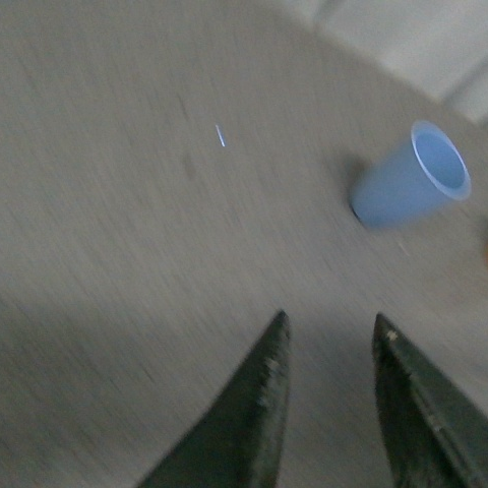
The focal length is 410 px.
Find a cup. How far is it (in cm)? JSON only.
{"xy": [423, 177], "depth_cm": 36.4}
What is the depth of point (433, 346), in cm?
46.0
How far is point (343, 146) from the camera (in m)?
0.484
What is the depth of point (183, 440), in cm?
6.0
